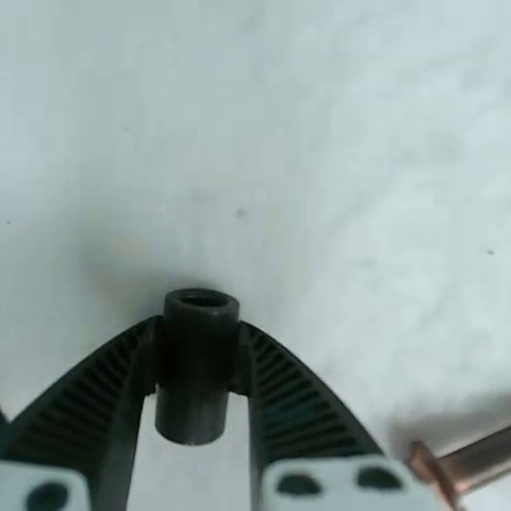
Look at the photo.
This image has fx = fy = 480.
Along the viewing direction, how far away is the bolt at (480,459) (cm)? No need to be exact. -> Around 12 cm.
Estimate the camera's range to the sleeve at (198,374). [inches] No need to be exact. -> Around 5 in.
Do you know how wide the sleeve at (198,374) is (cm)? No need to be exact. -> Around 2 cm.
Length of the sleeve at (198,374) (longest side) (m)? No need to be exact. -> Around 0.04 m.
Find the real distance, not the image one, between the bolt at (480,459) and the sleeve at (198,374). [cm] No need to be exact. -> Around 8 cm.
